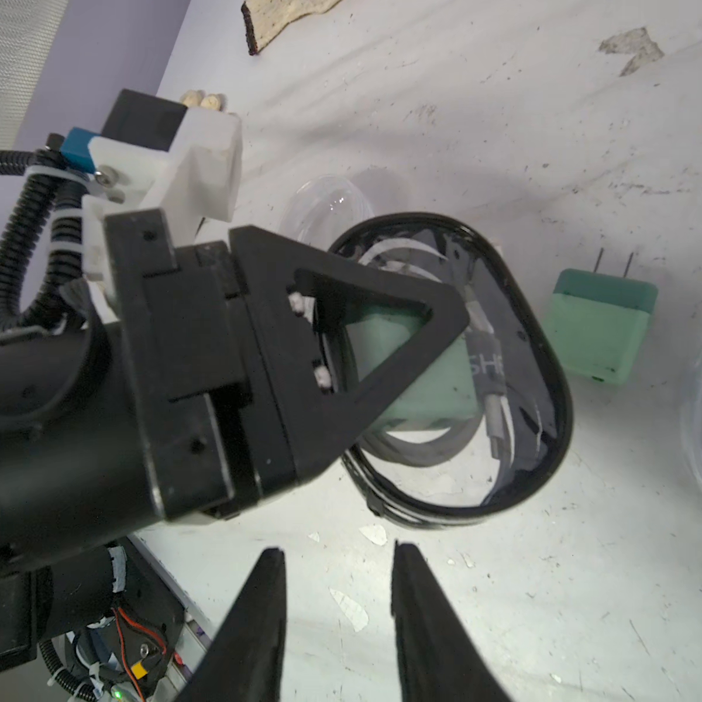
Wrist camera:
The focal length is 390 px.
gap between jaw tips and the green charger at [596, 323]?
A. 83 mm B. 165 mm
B
